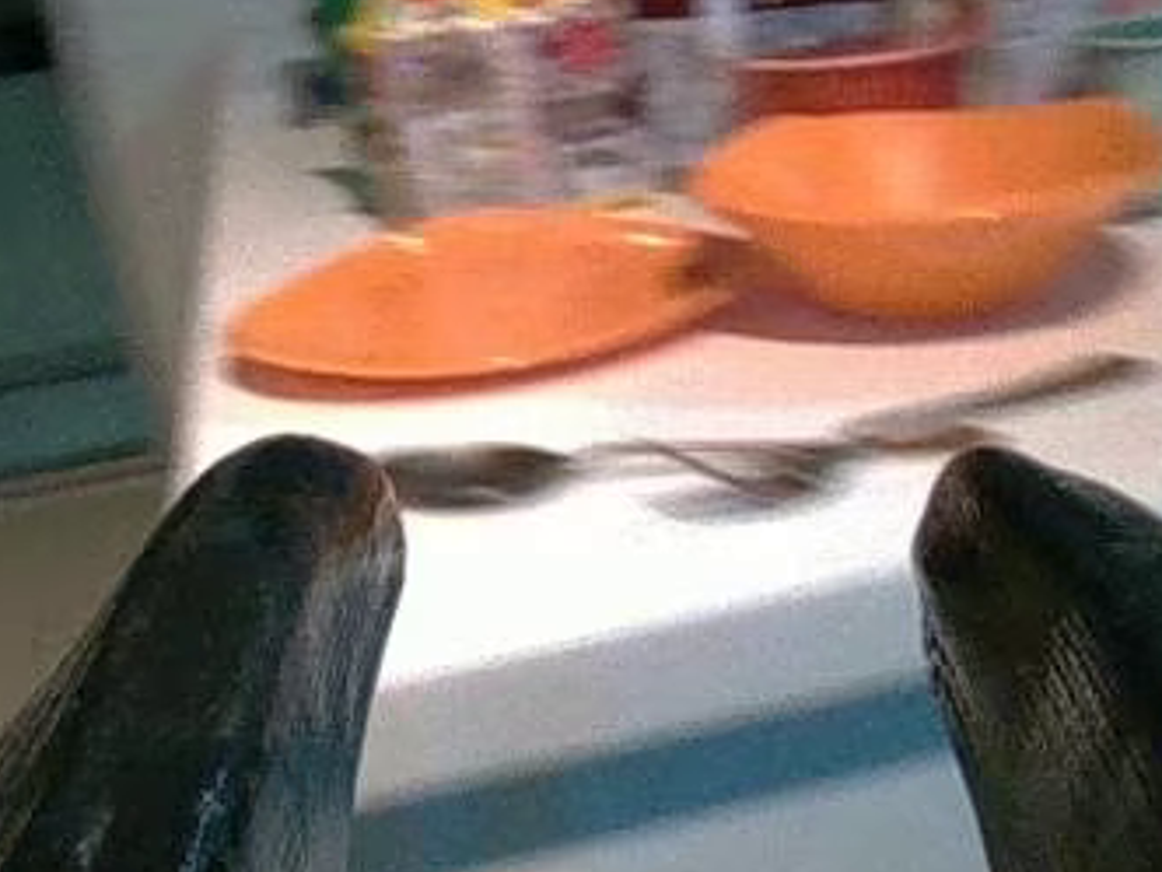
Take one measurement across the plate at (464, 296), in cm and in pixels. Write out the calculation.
Actual size ~ 22.5 cm
Edge pixels: (229, 330), (725, 259)
Size in pixels = sqrt((725 - 229)**2 + (330 - 259)**2) = 501 px
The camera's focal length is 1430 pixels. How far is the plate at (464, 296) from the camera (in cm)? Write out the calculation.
Depth = focal length * actual size / size in pixels = 1430 * 22.5 / 501 = 64.2 cm
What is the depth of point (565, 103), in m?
0.76
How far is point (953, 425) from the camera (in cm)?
45.2
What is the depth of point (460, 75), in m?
0.74
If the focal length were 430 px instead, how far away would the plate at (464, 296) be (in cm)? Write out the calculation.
Depth = focal length * actual size / size in pixels = 430 * 22.5 / 501 = 19.3 cm
